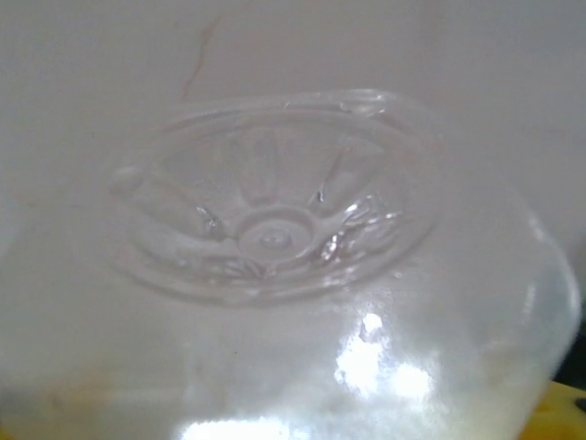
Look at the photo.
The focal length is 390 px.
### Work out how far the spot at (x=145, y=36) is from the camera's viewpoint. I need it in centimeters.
About 15.6 centimeters.

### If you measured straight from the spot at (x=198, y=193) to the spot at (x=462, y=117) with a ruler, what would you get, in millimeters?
About 143 millimeters.

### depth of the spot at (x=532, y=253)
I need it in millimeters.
About 255 millimeters.

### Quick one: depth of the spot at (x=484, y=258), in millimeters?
About 246 millimeters.

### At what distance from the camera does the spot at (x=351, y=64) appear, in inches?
About 7.1 inches.

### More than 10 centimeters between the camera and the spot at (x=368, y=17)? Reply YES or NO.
YES.

